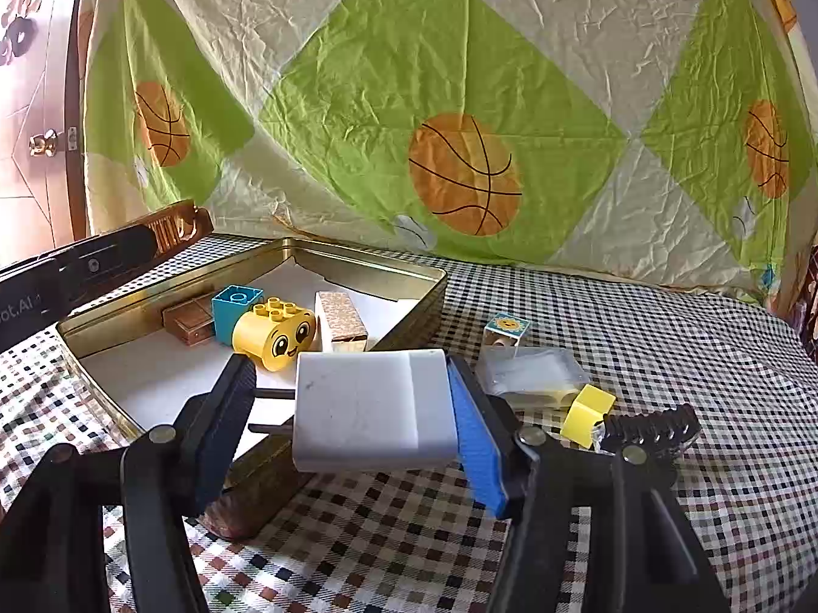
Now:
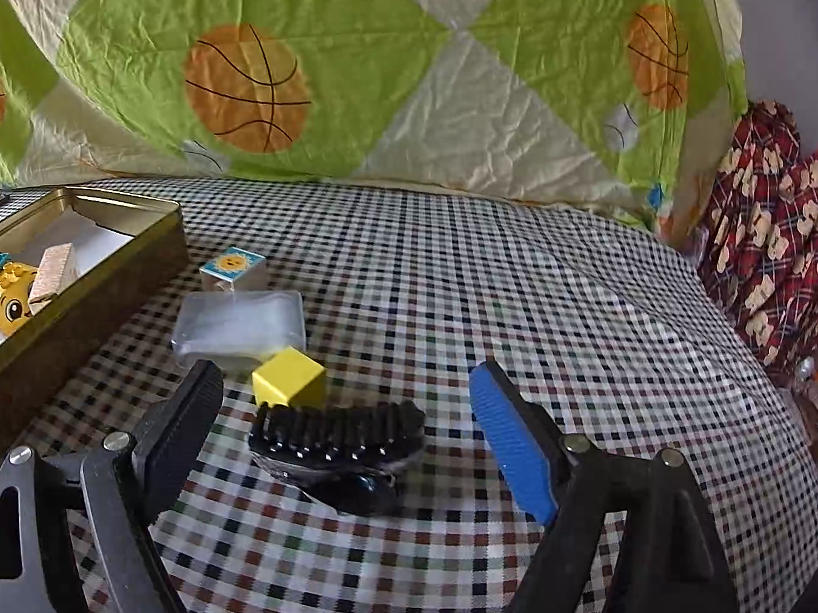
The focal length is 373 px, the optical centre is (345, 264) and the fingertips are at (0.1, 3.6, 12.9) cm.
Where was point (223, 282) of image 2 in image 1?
[508, 339]
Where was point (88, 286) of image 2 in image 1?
[402, 331]
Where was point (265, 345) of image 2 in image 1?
[559, 386]
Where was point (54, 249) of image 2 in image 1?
[328, 294]
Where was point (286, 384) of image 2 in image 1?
[599, 407]
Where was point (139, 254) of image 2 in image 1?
[426, 310]
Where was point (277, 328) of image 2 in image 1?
[563, 375]
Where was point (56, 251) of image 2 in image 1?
[332, 297]
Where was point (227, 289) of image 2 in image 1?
[509, 345]
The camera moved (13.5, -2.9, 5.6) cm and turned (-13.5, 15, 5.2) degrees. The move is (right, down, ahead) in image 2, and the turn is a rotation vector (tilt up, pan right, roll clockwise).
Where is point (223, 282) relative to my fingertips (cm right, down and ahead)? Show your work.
Match in image 1: (508, 339)
Lens distortion: too large to triangulate
Depth by eye ≈ 23.9 cm
Right of the camera ≈ -8.1 cm
Down from the camera ≈ 1.2 cm
From the fingertips = (right, down, depth) - fingertips = (-8.1, 1.2, 23.9) - (0.1, 3.6, 12.9) = (-8.2, -2.4, 11.0) cm
Would the fingertips close on that exact spot? no
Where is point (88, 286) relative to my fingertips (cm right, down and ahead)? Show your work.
Match in image 1: (402, 331)
Lens distortion: too large to triangulate
Depth by eye ≈ 19.4 cm
Right of the camera ≈ -16.2 cm
Down from the camera ≈ 1.4 cm
From the fingertips = (right, down, depth) - fingertips = (-16.2, 1.4, 19.4) - (0.1, 3.6, 12.9) = (-16.3, -2.2, 6.5) cm
Would the fingertips close on that exact spot? no
